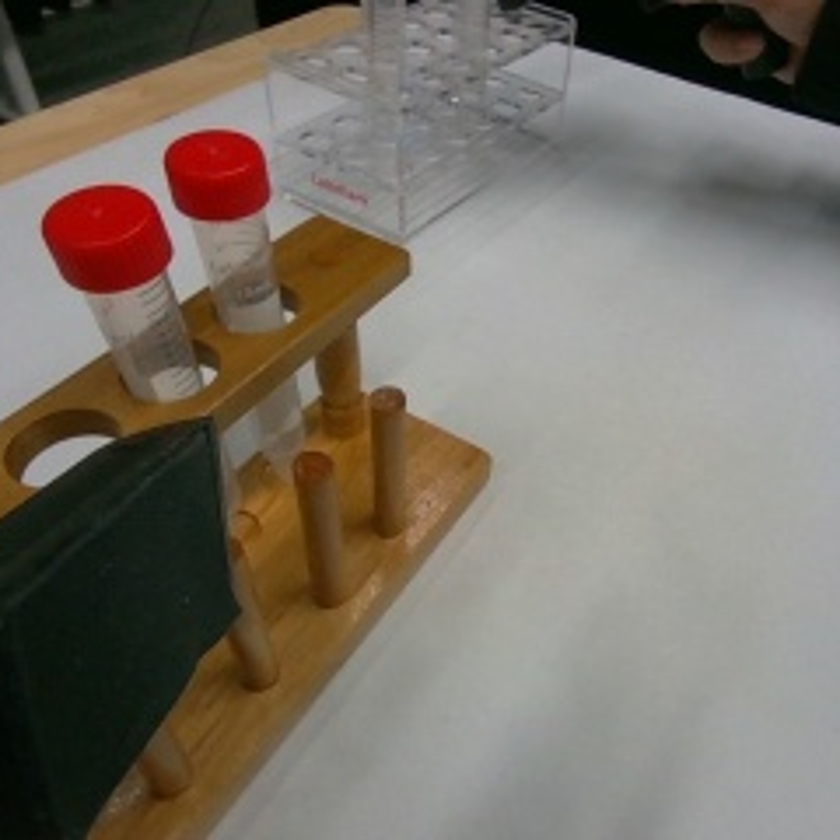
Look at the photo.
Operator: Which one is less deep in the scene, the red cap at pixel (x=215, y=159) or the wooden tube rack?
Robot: red cap
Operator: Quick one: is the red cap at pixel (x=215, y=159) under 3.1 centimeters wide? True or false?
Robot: True
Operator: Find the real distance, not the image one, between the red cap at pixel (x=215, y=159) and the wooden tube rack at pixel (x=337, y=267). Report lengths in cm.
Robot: 5.7
